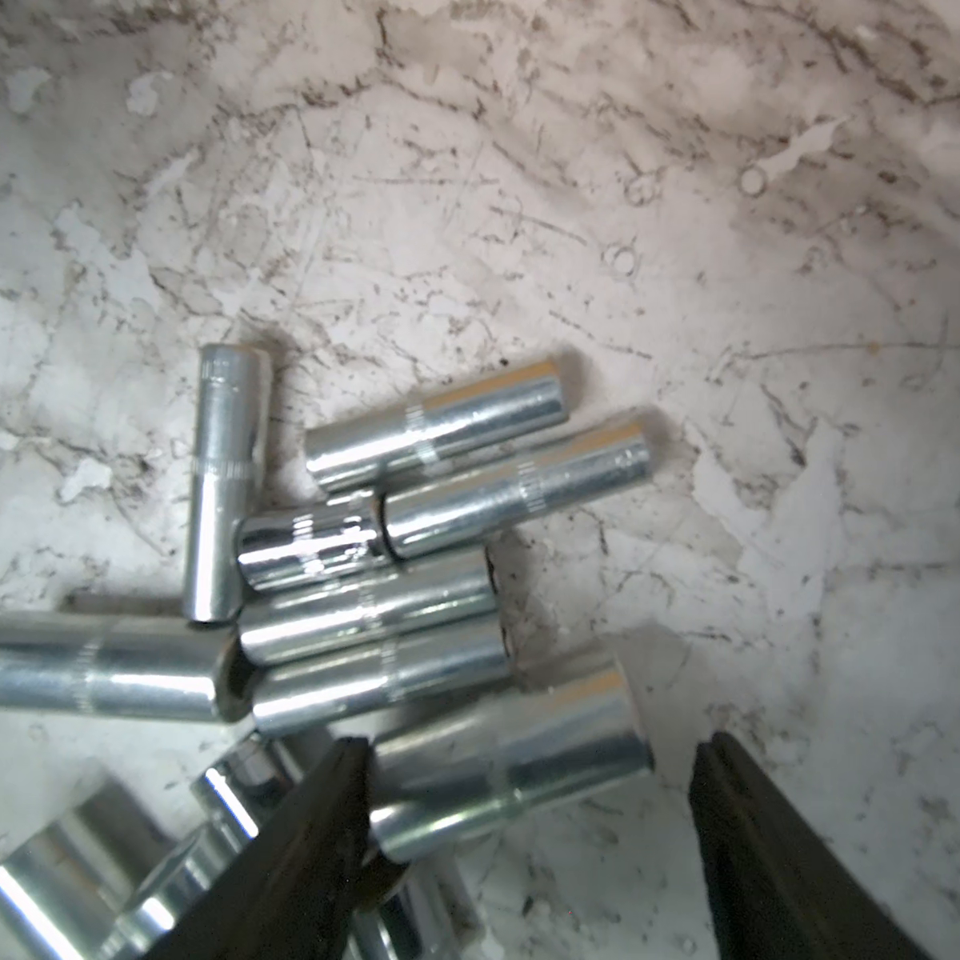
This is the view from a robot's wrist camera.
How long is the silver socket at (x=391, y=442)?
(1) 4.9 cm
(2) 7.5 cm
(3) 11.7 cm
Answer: (1)
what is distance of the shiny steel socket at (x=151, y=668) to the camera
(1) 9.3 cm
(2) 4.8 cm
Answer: (1)
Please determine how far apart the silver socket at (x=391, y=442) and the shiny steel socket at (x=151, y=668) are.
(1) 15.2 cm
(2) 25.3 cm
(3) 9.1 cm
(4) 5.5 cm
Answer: (4)
